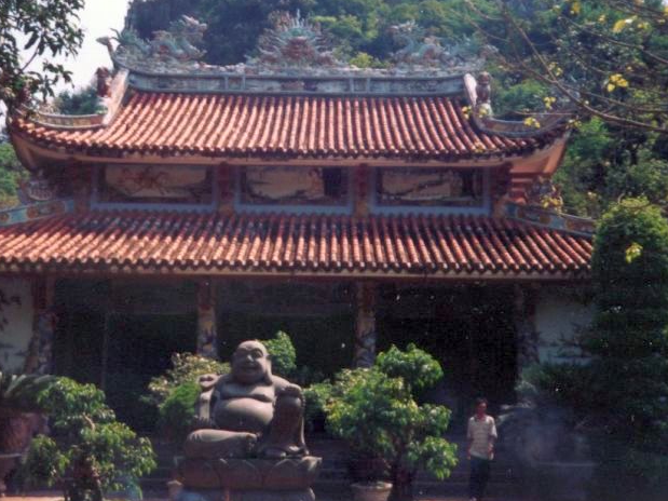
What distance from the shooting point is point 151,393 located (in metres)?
15.0

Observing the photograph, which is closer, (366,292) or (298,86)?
(366,292)

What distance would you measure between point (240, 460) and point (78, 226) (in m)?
8.79

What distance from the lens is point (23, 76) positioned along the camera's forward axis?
8.16 m

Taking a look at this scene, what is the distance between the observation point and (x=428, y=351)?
15.8 m

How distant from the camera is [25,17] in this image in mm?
8053

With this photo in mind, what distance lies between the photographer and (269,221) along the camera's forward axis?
15765 millimetres

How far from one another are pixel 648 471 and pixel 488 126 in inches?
279

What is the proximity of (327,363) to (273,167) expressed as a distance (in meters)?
3.47

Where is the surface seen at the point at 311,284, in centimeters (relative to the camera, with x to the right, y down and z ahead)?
(-37, 55, 1534)

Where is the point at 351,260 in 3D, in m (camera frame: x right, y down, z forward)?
(0.26, 0.15, 14.12)

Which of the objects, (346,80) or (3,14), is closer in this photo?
(3,14)

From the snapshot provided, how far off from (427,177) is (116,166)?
537 cm

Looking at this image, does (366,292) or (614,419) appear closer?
(614,419)

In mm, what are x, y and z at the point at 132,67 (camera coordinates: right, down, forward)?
(-3939, -3573, 18285)

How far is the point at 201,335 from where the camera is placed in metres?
14.7

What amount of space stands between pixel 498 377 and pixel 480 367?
1.04ft

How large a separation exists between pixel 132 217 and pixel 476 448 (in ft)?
23.4

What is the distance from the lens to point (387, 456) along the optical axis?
26.2ft

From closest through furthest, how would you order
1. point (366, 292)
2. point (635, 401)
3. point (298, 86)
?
point (635, 401) → point (366, 292) → point (298, 86)

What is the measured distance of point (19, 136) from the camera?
49.3 ft

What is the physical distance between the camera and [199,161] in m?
15.7

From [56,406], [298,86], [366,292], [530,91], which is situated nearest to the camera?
[56,406]
